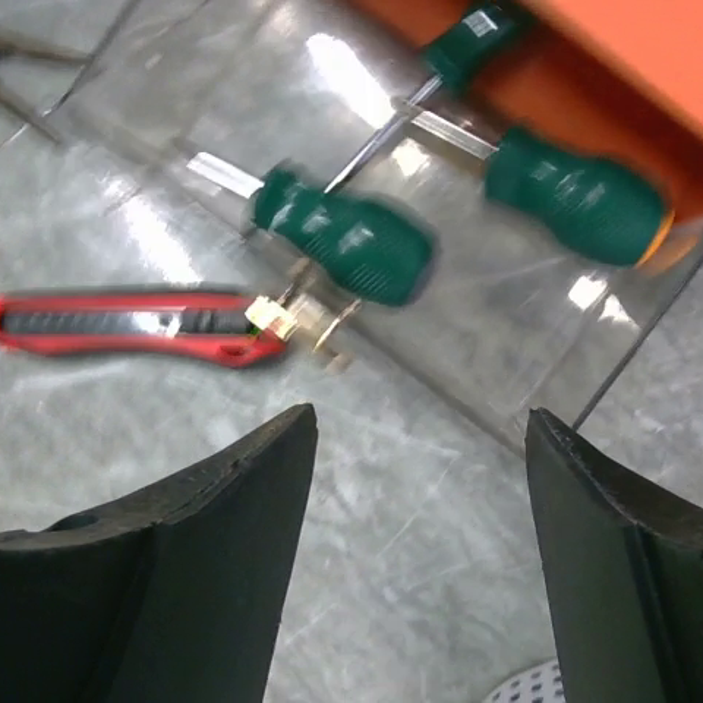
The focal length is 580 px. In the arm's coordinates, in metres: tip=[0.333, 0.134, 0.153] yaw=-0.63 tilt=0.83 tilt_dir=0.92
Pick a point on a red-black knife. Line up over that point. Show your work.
Red-black knife: pixel (120, 327)
Spot straight below the gripper: (422, 372)
Error right in the picture ≈ -0.143 m
Error up in the picture ≈ 0.022 m
Picture right, in the arm's axes = (cos(yaw), sin(yaw)) = (cos(-0.63), sin(-0.63)) = (0.808, -0.589)
Picture up, in the arm's axes = (-sin(yaw), cos(yaw)) = (0.589, 0.808)
Move = error right × picture right + error up × picture up = -0.143 × (0.808, -0.589) + 0.022 × (0.589, 0.808) = (-0.103, 0.102) m
Goal = tip + move = (0.333, 0.134) + (-0.103, 0.102) = (0.230, 0.236) m
Length of the move = √((-0.103)² + 0.102²) = 0.145 m
Lined up already (within 0.02 m)? 0.145 ≥ 0.02, so no
